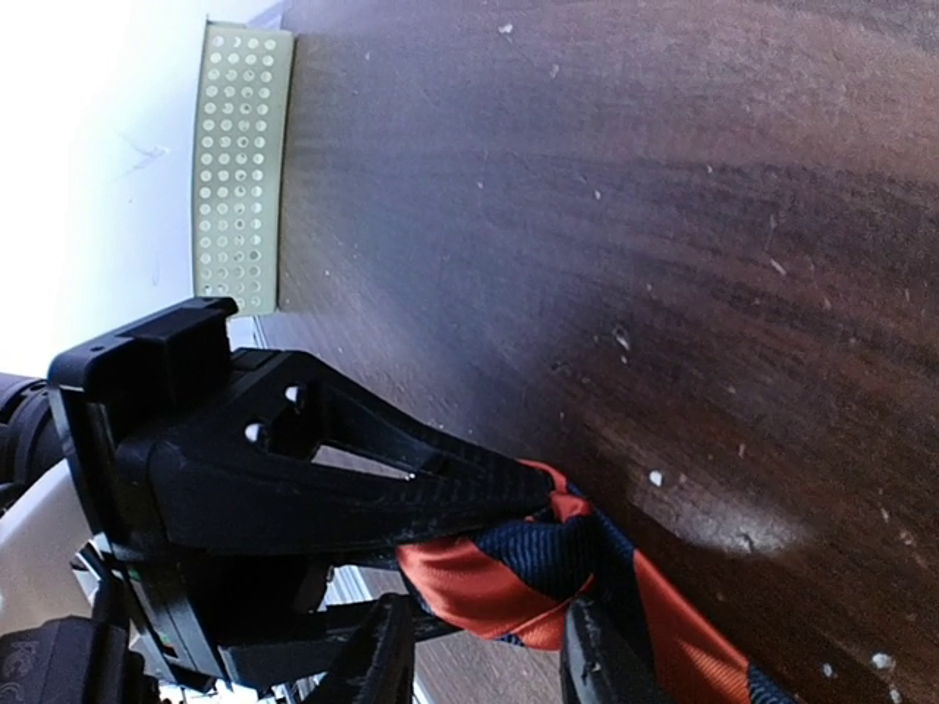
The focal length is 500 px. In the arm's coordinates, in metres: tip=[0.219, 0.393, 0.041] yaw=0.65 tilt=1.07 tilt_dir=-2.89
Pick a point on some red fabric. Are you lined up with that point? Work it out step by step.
Red fabric: pixel (699, 668)
Spot straight below the gripper: (485, 615)
Error right in the picture ~ 0.035 m
Error up in the picture ~ -0.007 m
Picture right, in the arm's axes = (cos(yaw), sin(yaw)) = (cos(0.65), sin(0.65)) = (0.796, 0.605)
Picture up, in the arm's axes = (-sin(yaw), cos(yaw)) = (-0.605, 0.796)
Move = error right * picture right + error up * picture up = 0.035 * (0.796, 0.605) + (-0.007) * (-0.605, 0.796) = (0.032, 0.016) m
New position = tip + move = (0.219, 0.393) + (0.032, 0.016) = (0.251, 0.409) m
Distance to move = sqrt(0.032**2 + 0.016**2) = 0.036 m
Lined up (within 0.02 m)? 0.036 >= 0.02, so no
